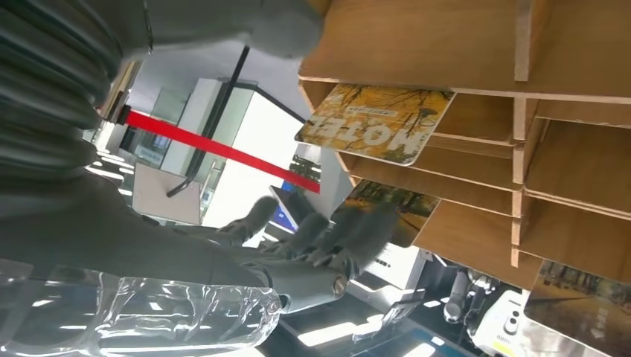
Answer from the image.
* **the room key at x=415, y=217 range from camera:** 7 in
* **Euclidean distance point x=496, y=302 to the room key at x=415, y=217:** 77 in
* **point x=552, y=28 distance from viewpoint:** 4 in
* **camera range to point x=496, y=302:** 69 in
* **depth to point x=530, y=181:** 5 in
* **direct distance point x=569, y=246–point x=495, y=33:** 5 in
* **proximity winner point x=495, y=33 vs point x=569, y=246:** Point x=495, y=33
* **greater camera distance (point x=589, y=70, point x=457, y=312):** Point x=457, y=312
